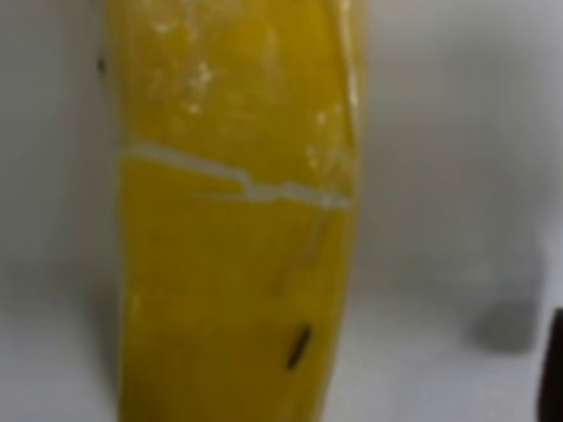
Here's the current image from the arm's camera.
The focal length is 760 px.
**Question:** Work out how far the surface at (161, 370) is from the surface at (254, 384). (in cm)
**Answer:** Somewhere around 1.4 cm.

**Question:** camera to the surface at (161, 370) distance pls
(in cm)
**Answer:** That's 11.4 cm.

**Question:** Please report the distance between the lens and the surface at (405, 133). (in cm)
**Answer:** Roughly 11.9 cm from the viewpoint.

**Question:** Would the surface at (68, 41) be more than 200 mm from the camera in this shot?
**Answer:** nope

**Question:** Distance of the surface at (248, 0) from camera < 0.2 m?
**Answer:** yep

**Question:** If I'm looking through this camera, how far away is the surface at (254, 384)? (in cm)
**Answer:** Around 11.5 cm.

